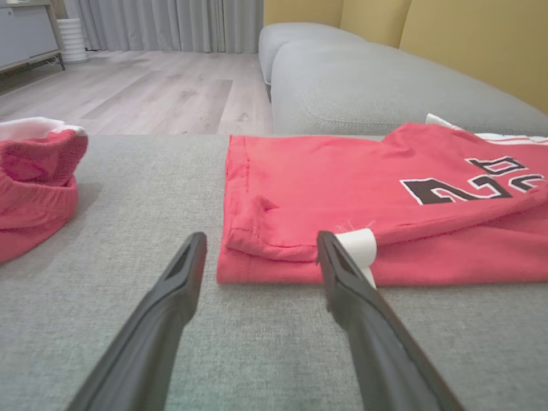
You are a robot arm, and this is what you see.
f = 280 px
Prompt: From the camera, how far is pixel 62,22? Round it. Spell it out.
Response: two hundred thirty-one centimetres

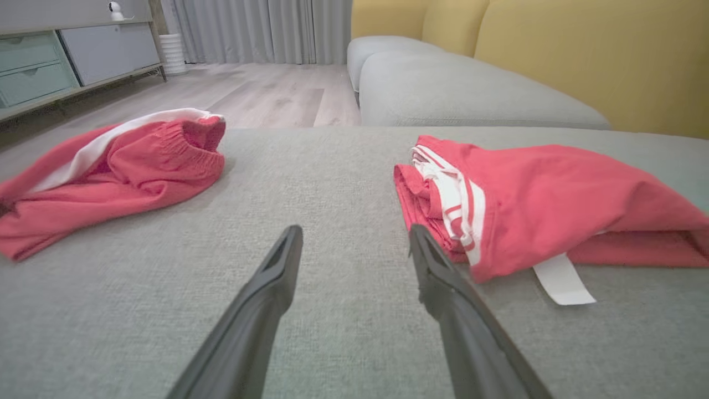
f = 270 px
Prompt: From the camera, how far is the yellow backrest located at 581,55? Round it. Spell it out.
Response: seventy-six centimetres

